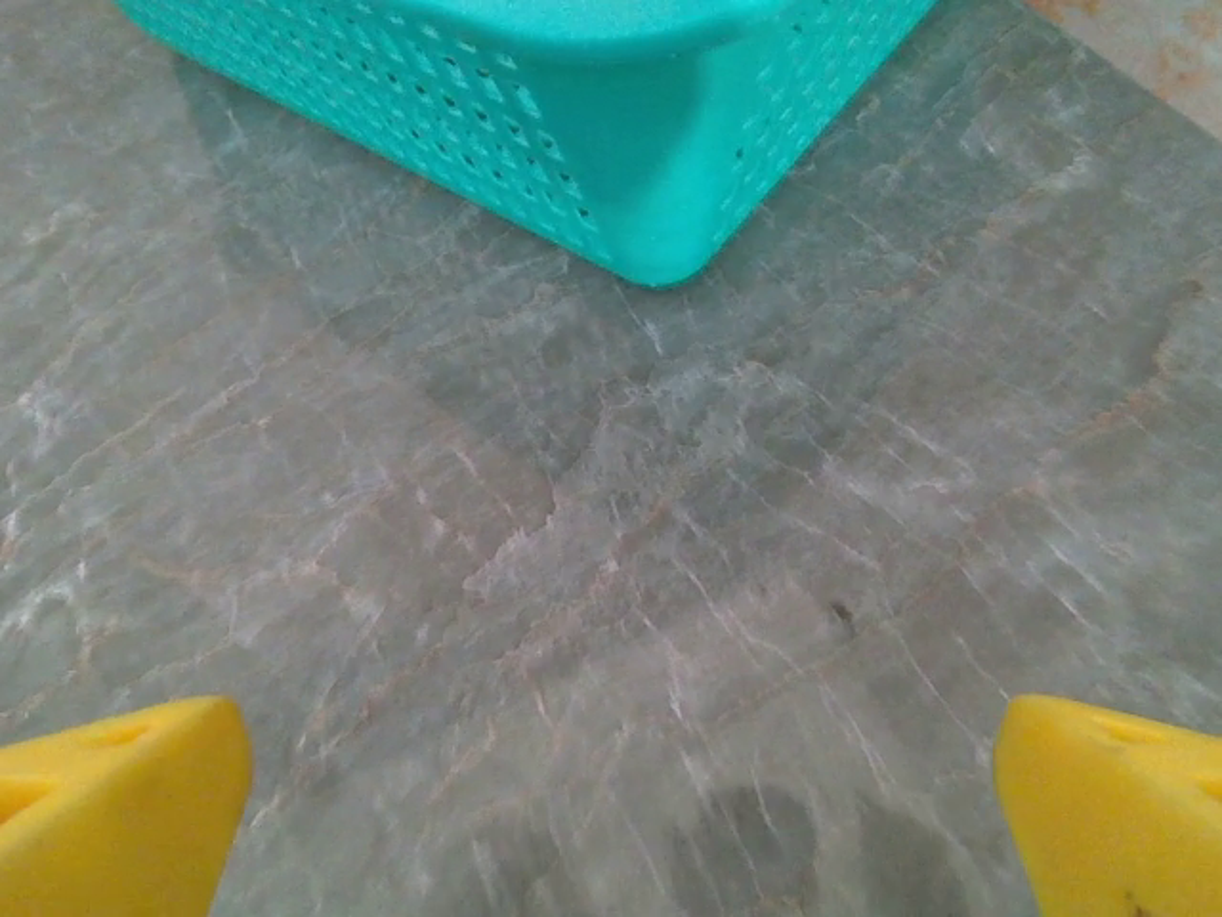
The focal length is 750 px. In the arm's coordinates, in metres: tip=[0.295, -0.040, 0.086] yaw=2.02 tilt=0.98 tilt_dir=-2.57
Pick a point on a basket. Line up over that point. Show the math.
Basket: pixel (625, 128)
Where the gripper would land: (680, 788)
Offset right in the picture ≈ 0.001 m
Offset up in the picture ≈ 0.113 m
Picture right, in the arm's axes = (cos(yaw), sin(yaw)) = (cos(2.02), sin(2.02)) = (-0.434, 0.901)
Picture up, in the arm's axes = (-sin(yaw), cos(yaw)) = (-0.901, -0.434)
Move = offset right × picture right + offset up × picture up = 0.001 × (-0.434, 0.901) + 0.113 × (-0.901, -0.434) = (-0.102, -0.048) m
Goal = tip + move = (0.295, -0.040) + (-0.102, -0.048) = (0.193, -0.088) m
Distance to move = √((-0.102)² + (-0.048)²) = 0.113 m
Lined up to begin with (within 0.02 m)? 0.113 ≥ 0.02, so no
